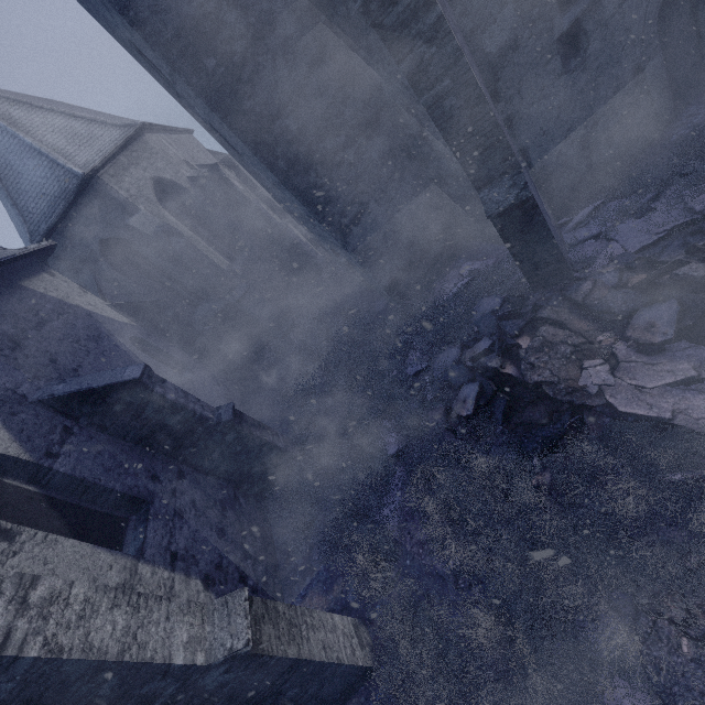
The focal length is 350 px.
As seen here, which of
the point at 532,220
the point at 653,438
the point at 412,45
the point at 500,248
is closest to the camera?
the point at 653,438

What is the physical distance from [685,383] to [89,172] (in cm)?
1415

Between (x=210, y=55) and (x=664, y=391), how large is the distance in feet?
26.7

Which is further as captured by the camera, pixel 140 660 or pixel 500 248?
pixel 500 248

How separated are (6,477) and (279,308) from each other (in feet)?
33.3

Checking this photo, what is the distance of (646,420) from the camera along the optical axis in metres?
3.87

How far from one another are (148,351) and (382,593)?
9.95 m

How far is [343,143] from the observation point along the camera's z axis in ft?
23.0

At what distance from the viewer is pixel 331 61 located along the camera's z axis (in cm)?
644

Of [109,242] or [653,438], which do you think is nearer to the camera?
[653,438]

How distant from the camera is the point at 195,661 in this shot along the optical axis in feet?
11.1

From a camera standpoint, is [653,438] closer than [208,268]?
Yes

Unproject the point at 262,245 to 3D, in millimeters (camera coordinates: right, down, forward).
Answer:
(-3607, -4316, 14164)

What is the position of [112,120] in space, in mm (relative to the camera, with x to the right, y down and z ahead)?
(-7870, -7616, 11578)

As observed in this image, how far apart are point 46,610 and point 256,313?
1023cm

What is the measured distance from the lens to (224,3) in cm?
569

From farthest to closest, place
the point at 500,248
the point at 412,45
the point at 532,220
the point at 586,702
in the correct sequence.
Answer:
1. the point at 500,248
2. the point at 532,220
3. the point at 412,45
4. the point at 586,702

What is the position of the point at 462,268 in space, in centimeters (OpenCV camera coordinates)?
(255, -196, 821)

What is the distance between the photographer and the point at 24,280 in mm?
9109

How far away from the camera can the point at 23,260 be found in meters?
9.82

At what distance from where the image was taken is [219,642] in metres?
3.57

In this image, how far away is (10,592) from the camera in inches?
113

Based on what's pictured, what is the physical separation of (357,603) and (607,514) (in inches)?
147
